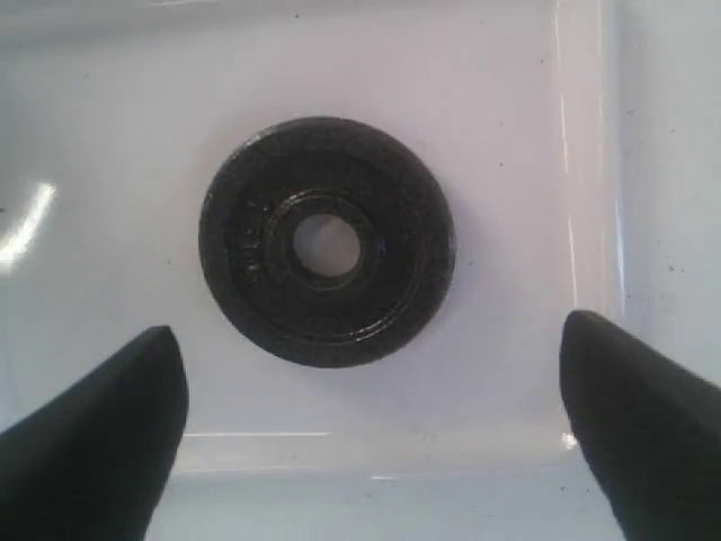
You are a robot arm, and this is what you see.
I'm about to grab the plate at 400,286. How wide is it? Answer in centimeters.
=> 9.3 cm
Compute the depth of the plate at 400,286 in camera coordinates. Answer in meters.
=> 0.199 m
